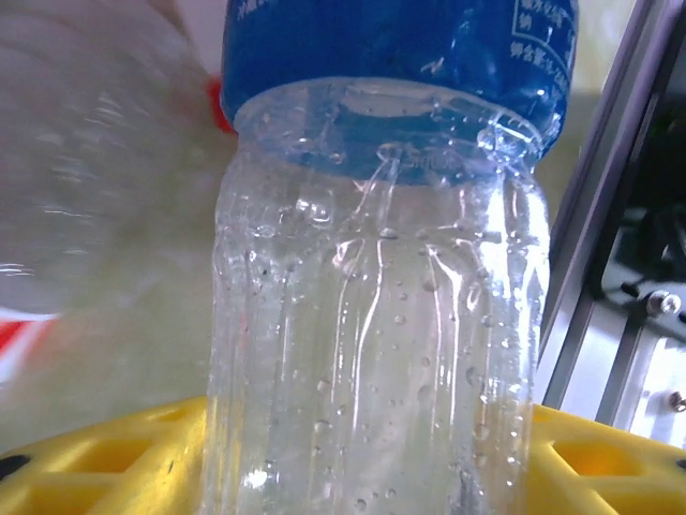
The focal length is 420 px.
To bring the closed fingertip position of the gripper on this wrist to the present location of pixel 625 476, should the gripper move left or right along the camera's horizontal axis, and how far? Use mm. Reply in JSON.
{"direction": "right", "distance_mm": 39}

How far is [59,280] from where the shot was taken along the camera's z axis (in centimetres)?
17.6

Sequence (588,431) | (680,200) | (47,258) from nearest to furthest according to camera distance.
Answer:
(588,431) < (47,258) < (680,200)

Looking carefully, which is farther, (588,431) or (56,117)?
(56,117)

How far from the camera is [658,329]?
21.7cm

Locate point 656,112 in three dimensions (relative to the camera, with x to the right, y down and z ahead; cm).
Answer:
(17.2, -8.0, 22.9)

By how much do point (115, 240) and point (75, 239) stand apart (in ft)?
0.05

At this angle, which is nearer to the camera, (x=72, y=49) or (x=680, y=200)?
(x=72, y=49)

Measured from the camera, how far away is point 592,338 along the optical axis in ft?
0.70

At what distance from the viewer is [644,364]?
217 millimetres

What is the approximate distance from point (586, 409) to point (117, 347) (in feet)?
0.73

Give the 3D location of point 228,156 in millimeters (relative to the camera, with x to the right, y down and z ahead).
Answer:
(-53, -47, 194)

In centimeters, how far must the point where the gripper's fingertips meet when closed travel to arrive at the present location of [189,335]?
11.0

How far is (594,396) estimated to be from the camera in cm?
21.0

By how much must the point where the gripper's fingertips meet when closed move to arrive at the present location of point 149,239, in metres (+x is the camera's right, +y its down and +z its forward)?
(-0.086, -0.037, 0.089)

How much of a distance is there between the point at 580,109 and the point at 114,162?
9.42 inches

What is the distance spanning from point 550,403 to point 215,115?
0.696 feet

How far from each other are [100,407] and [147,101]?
13.5 centimetres

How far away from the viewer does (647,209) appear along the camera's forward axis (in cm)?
21.8

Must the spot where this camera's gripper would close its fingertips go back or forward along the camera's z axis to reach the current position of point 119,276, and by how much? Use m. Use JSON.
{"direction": "forward", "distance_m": 0.085}

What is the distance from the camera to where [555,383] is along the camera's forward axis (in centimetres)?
20.7

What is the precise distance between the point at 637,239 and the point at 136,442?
0.24 meters

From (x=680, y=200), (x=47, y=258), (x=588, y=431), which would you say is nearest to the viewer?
(x=588, y=431)

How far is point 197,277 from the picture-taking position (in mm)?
185

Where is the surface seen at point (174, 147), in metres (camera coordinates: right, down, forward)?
(-0.077, -0.050, 0.190)

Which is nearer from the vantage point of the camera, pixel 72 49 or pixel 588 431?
pixel 588 431

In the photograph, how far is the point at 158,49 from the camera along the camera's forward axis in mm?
195
